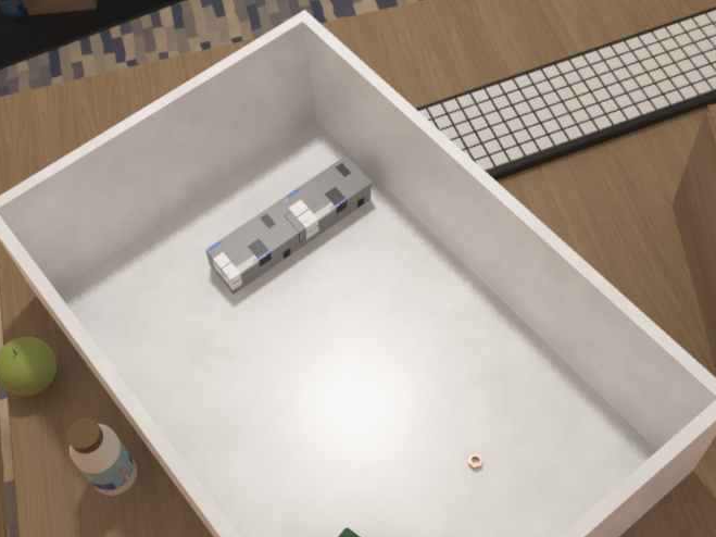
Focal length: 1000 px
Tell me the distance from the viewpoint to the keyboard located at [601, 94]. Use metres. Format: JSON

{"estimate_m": 1.204}

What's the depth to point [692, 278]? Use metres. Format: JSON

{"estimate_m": 1.083}

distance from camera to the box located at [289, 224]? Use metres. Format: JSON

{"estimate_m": 1.102}

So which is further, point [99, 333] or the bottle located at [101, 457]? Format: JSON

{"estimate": "point [99, 333]"}

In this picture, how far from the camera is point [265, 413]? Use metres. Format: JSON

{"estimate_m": 1.030}

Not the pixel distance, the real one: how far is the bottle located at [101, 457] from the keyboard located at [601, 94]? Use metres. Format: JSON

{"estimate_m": 0.709}

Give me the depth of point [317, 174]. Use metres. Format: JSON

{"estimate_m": 1.130}

